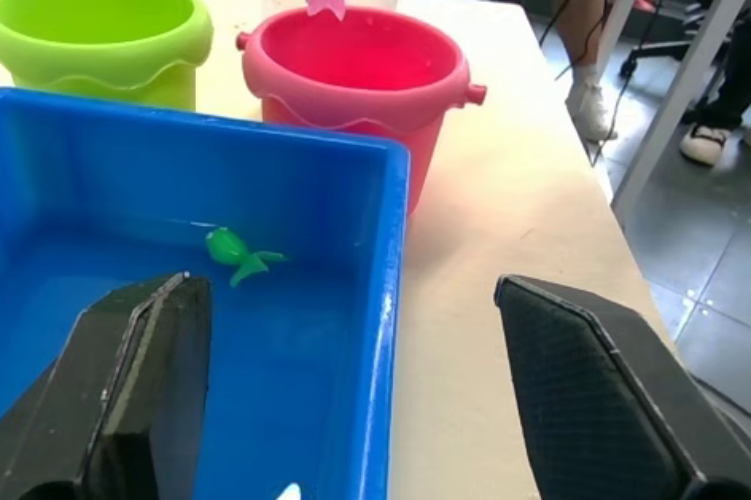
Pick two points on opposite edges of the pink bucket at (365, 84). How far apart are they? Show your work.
Actual size ≈ 10.9 cm
Opposite edges: (266, 22), (439, 131)
Size in pixels = √((439 − 266)² + (131 − 22)²) = 204 px
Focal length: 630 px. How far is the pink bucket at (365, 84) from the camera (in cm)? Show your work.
Depth = focal length × actual size ÷ size in pixels = 630 × 10.9 ÷ 204 = 33.7 cm
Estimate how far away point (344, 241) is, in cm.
29.3
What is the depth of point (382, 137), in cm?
29.4
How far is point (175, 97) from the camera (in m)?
0.326
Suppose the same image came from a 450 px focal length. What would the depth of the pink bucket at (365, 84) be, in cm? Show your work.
Depth = focal length × actual size ÷ size in pixels = 450 × 10.9 ÷ 204 = 24.0 cm
